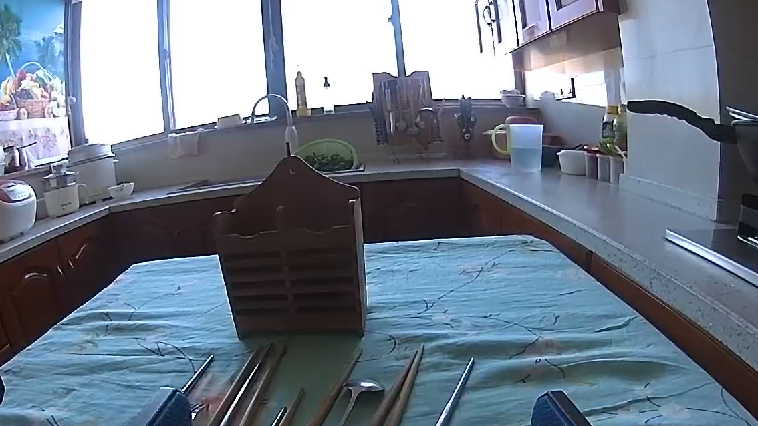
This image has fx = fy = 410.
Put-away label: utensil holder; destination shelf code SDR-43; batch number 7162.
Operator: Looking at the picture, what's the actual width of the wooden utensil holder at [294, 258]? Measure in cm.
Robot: about 14.1 cm
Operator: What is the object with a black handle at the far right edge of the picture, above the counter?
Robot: A dark pan
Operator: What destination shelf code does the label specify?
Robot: SDR-43
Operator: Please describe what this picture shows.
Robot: A wooden holder stands on a table covered with a blue-green floral cloth, with chopsticks and a spoon laid in front of it, and counters, cabinets and bright windows behind.
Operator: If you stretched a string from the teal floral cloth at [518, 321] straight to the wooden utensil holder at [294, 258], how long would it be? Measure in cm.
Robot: about 22.9 cm
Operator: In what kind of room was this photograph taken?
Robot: A kitchen
